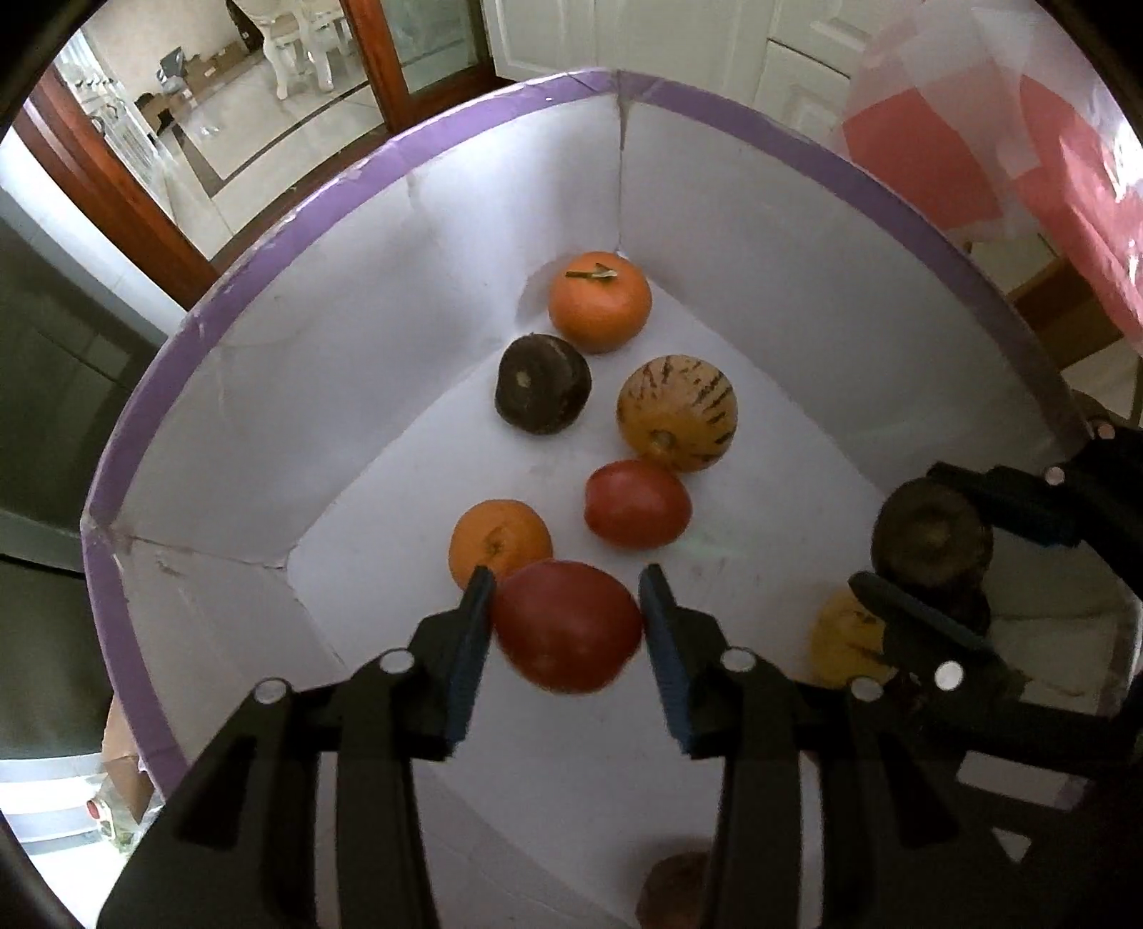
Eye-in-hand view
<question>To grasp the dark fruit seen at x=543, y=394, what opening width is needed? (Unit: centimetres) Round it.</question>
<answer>4</answer>
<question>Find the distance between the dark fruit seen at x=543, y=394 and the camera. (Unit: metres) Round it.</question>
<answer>0.17</answer>
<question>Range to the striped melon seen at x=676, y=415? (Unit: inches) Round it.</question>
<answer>6</answer>
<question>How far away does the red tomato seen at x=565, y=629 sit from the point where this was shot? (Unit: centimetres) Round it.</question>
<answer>9</answer>
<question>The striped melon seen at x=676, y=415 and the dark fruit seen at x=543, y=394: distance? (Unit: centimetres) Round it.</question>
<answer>5</answer>
